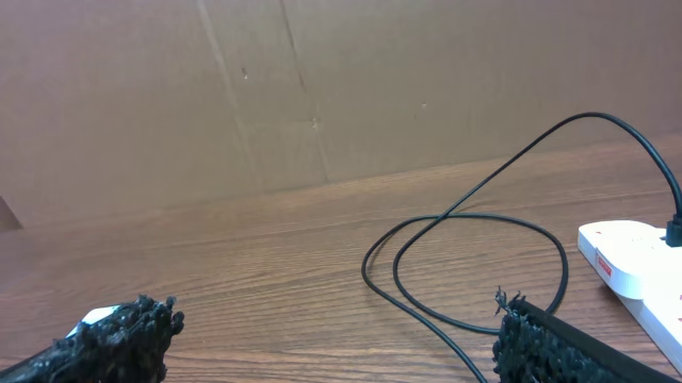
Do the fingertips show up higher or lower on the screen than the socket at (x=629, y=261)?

In the photo, the fingertips appear lower than the socket at (x=629, y=261).

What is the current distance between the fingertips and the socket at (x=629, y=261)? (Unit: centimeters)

That's about 28.7cm.

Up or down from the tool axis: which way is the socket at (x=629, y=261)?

You'd move down.

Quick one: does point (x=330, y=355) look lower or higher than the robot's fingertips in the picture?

Point (x=330, y=355) is lower in the picture.

